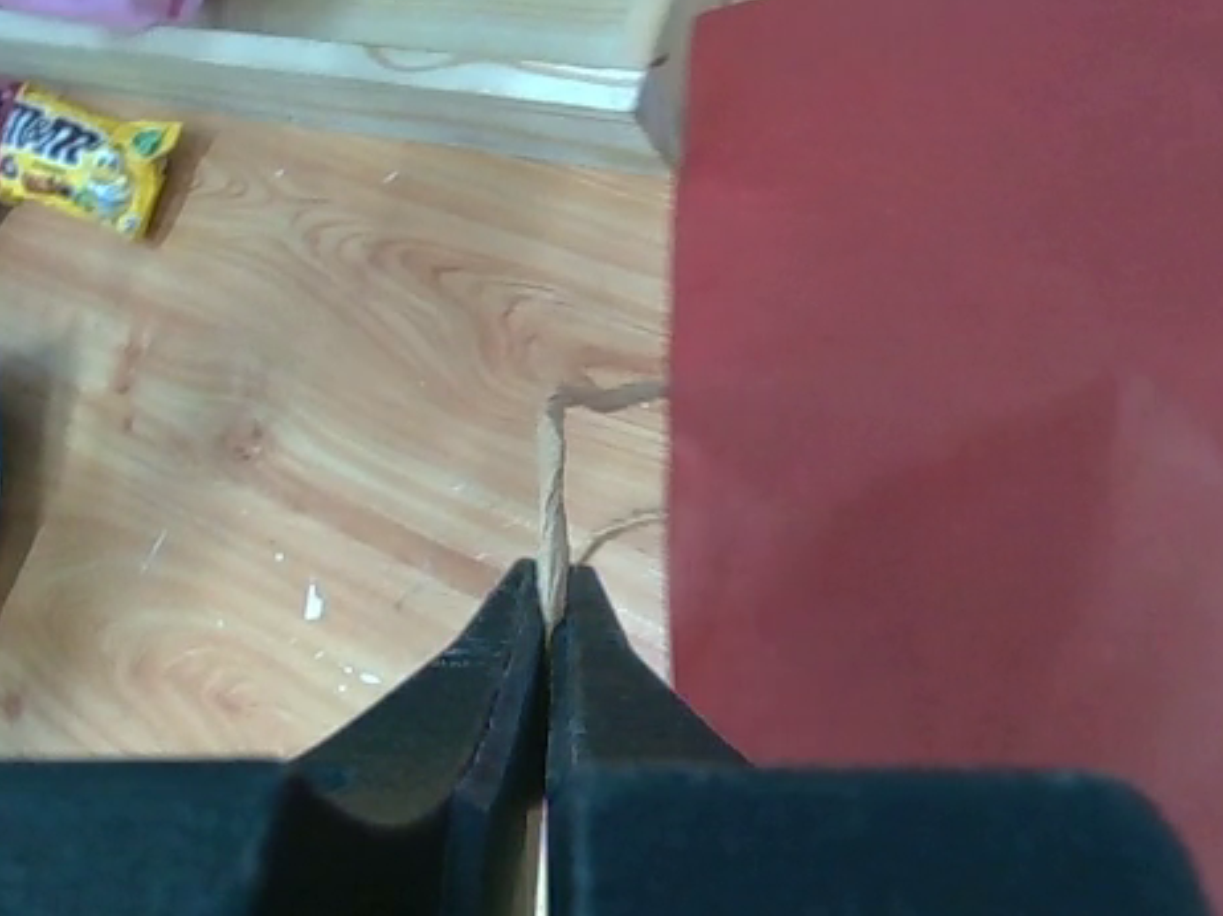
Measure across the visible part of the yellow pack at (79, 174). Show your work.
Real size ≈ 5.2 cm
Edge pixels: (69, 213), (96, 114)
Size in pixels = √((96 − 69)² + (213 − 114)²) = 103 px
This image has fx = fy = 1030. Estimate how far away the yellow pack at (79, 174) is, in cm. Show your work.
Depth = focal length × real size ÷ size in pixels = 1030 × 5.2 ÷ 103 = 52.0 cm
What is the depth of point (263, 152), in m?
0.50
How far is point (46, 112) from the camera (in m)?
0.53
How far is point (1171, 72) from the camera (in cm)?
20.6
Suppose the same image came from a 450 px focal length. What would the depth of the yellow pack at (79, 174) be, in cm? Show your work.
Depth = focal length × real size ÷ size in pixels = 450 × 5.2 ÷ 103 = 22.7 cm
